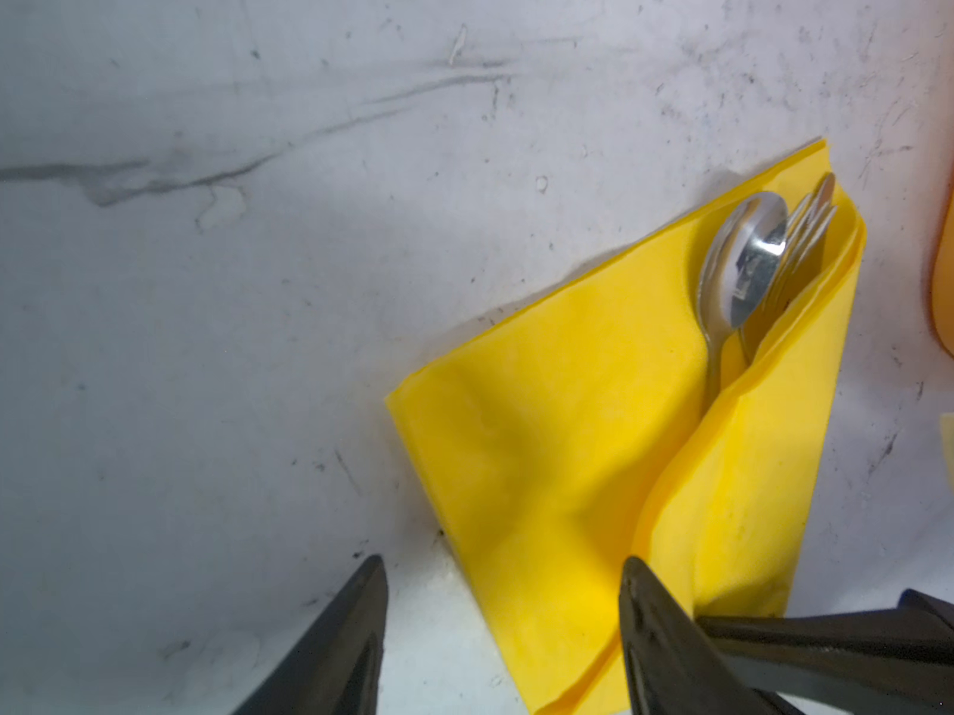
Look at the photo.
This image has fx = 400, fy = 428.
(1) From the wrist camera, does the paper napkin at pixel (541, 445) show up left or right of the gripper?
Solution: right
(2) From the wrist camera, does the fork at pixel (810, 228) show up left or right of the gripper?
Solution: right
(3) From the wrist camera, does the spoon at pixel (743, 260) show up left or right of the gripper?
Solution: right
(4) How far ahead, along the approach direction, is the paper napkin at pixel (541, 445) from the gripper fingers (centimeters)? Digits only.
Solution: 3.1
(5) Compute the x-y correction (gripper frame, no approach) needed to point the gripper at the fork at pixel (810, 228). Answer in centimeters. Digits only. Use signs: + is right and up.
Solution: (11.6, 5.9)
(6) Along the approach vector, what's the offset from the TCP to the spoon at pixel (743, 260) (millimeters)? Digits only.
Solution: 64
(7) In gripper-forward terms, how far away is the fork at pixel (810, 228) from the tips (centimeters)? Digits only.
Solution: 9.2
